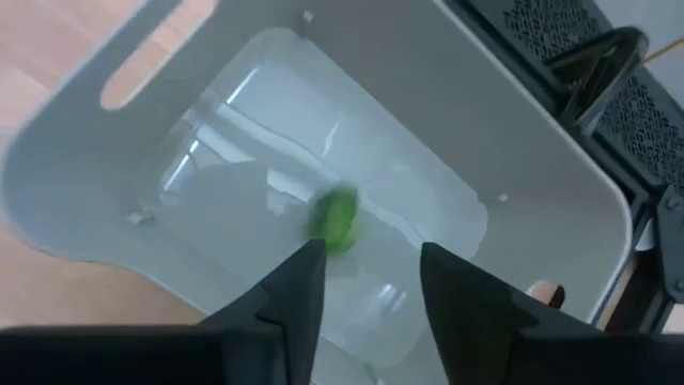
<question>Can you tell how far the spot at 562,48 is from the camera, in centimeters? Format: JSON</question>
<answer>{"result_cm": 24.2}</answer>
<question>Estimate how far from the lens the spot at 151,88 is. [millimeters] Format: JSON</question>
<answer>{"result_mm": 126}</answer>
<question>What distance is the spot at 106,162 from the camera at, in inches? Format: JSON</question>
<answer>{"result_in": 5.2}</answer>
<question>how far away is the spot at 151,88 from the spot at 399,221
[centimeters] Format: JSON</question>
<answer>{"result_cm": 14.2}</answer>
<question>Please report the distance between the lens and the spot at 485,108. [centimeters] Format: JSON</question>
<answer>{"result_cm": 15.2}</answer>
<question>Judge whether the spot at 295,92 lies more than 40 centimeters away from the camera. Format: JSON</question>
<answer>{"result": false}</answer>
